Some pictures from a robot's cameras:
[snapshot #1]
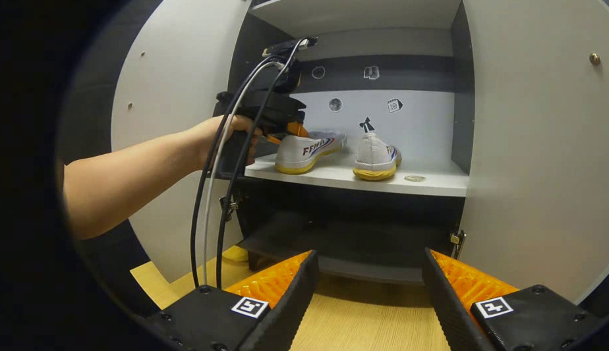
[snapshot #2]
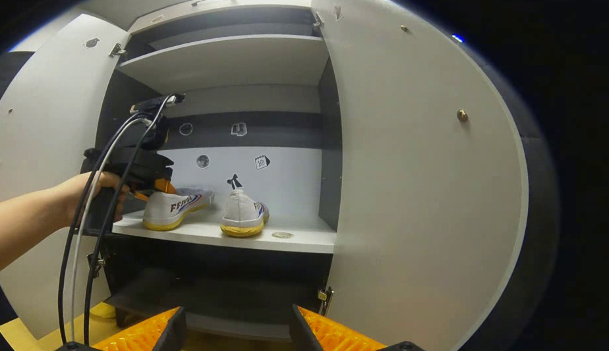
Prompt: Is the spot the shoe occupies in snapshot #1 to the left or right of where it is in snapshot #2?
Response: right

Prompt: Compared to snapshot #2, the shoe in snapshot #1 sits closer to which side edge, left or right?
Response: right

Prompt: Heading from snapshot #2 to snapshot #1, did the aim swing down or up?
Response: down

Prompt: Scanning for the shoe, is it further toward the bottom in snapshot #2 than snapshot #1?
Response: yes

